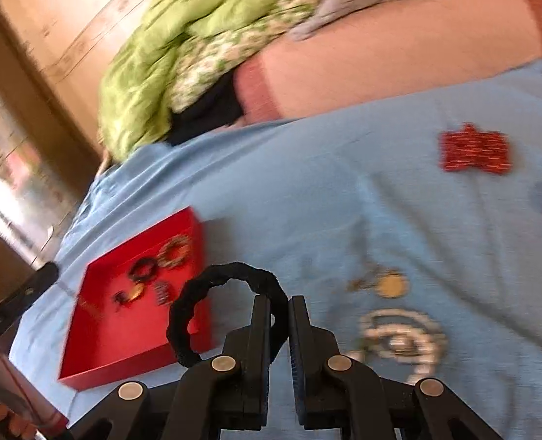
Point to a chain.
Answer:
(387, 283)

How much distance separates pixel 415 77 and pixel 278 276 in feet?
1.577

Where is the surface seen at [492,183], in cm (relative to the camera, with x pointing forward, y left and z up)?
(26.9, -25.0, 4.3)

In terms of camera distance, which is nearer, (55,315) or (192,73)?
(55,315)

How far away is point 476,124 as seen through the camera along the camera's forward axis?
1.142 feet

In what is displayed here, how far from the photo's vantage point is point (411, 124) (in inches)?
16.50

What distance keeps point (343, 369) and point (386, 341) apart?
0.165 m

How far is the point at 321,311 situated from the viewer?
0.265 meters

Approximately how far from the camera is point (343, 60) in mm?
537

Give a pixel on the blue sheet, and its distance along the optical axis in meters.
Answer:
(377, 212), 0.323 meters

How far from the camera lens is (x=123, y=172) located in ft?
2.538

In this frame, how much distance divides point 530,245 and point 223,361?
28.3cm

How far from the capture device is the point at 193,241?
0.385 m

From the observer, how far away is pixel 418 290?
0.768 ft

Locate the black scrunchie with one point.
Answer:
[221, 280]

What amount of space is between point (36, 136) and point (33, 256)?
1.610 feet

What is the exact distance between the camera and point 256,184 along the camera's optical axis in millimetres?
484

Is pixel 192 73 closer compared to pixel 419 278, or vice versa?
pixel 419 278

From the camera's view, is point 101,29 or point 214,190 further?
point 101,29

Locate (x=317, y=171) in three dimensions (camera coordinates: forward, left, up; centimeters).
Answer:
(43.5, -6.8, 7.2)
